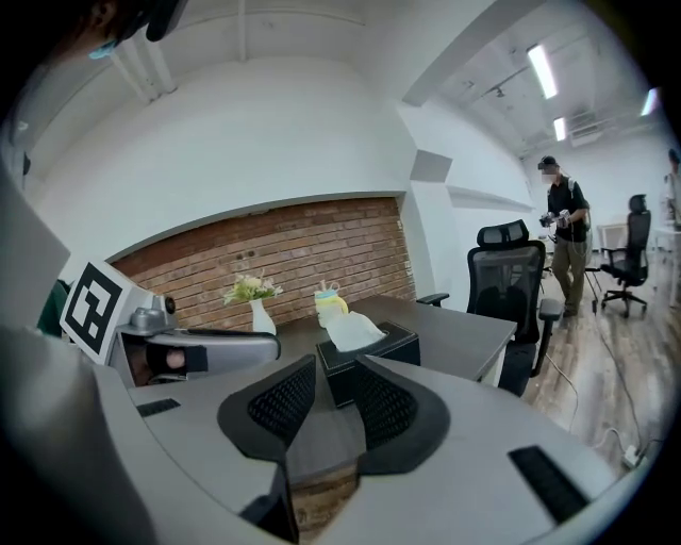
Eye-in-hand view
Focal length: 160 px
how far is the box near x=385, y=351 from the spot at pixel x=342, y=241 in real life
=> About 32.0 inches.
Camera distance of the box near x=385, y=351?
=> About 11.4 inches.
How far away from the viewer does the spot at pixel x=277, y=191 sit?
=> About 29.8 inches.
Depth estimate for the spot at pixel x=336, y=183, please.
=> About 33.7 inches.
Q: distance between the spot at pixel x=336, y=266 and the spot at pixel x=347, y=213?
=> About 14.4 inches.
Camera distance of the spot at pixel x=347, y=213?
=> About 40.1 inches.
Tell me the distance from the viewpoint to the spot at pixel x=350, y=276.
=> About 40.3 inches.
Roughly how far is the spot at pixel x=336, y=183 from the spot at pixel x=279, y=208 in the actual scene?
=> About 14.6 inches.
